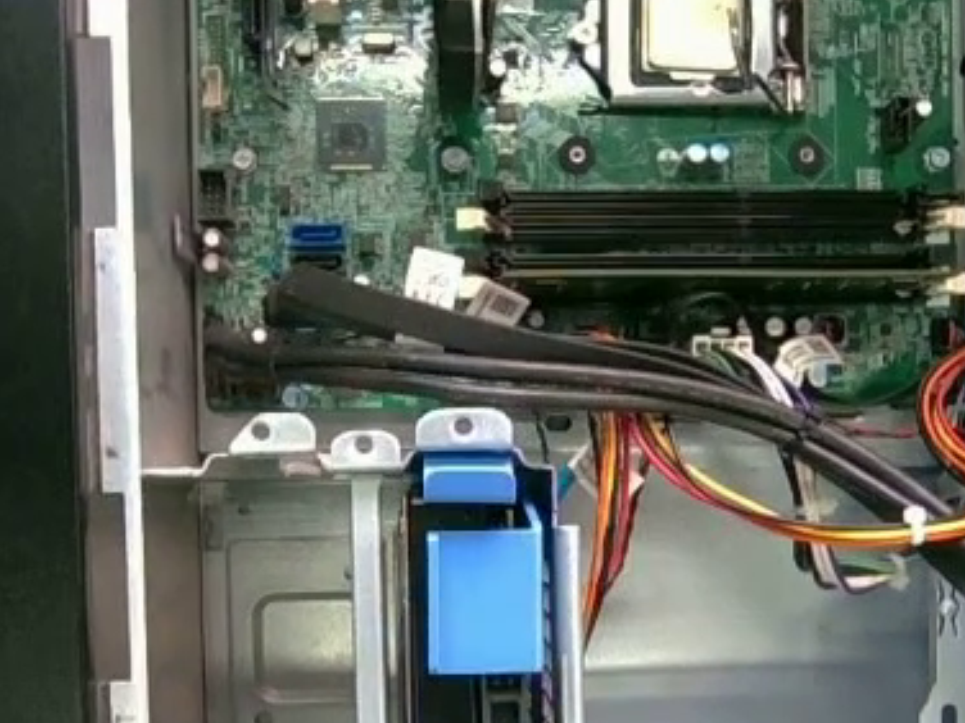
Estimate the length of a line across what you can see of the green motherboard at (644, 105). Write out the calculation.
True size ≈ 24.2 cm
Endpoints: (198, 105), (950, 105)
Size in the image = 950 - 198 = 752 px
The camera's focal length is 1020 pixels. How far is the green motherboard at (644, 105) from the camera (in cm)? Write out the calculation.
Depth = focal length × true size / size in the image = 1020 × 24.2 / 752 = 32.8 cm
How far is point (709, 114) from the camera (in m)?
0.32
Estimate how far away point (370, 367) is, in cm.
25.6
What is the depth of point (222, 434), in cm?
32.3
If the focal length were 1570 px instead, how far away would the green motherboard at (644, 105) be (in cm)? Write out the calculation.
Depth = focal length × true size / size in the image = 1570 × 24.2 / 752 = 50.5 cm
